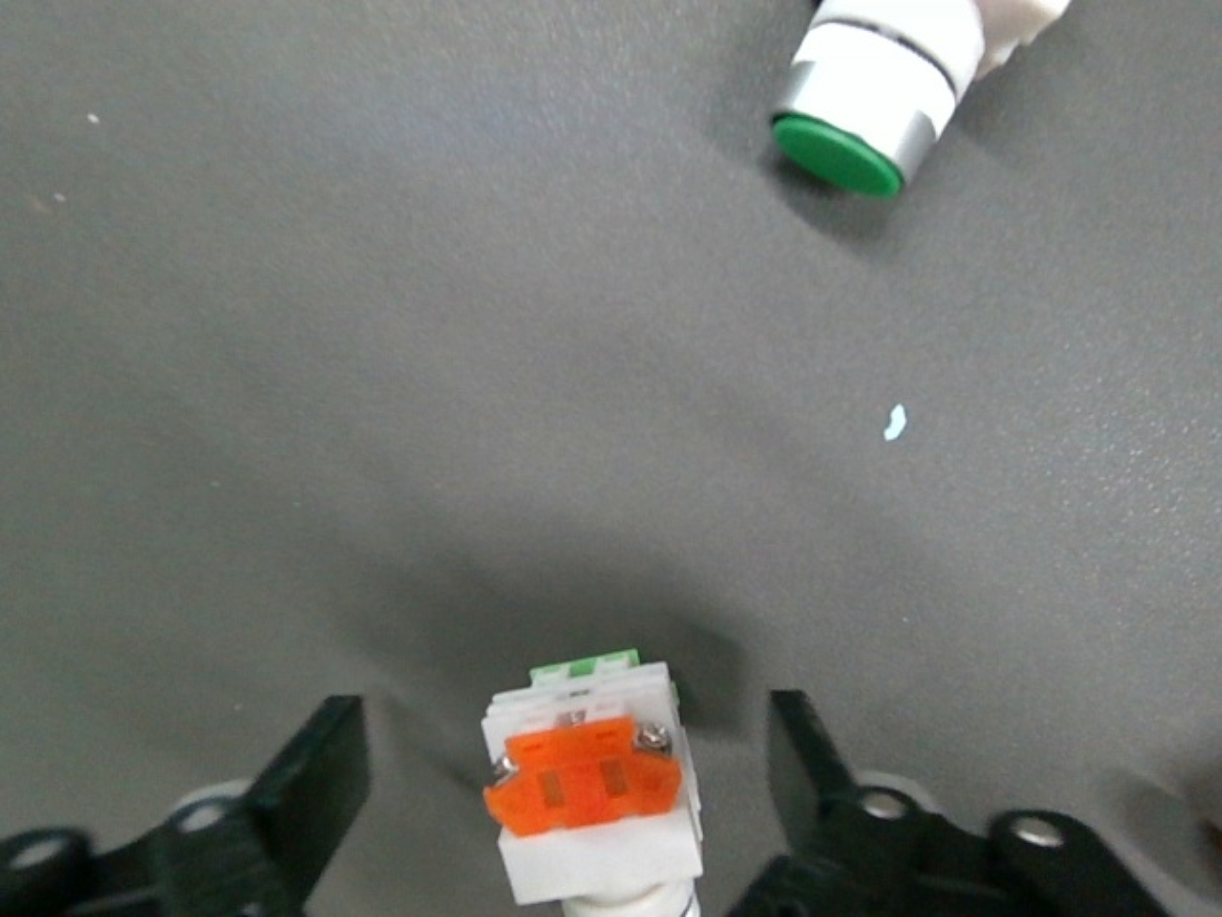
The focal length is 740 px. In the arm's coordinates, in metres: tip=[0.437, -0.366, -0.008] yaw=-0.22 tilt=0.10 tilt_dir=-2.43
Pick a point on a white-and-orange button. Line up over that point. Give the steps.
White-and-orange button: pixel (590, 801)
Where the gripper would land: (570, 746)
Error right in the image ≈ 0.008 m
Error up in the image ≈ 0.007 m, after correcting for the viewing angle (in raw pixels, the point is below the landing spot)
Image right, in the arm's axes = (cos(yaw), sin(yaw)) = (cos(-0.22), sin(-0.22)) = (0.976, -0.218)
Image up, in the arm's axes = (-sin(yaw), cos(yaw)) = (0.218, 0.976)
Move = error right * image right + error up * image up = 0.008 * (0.976, -0.218) + 0.007 * (0.218, 0.976) = (0.009, 0.005) m
Target = tip + move = (0.437, -0.366) + (0.009, 0.005) = (0.446, -0.361) m
Distance to move = sqrt(0.009^2 + 0.005^2) = 0.010 m
Lined up before the move (within 0.02 m)? 0.010 < 0.02, so yes
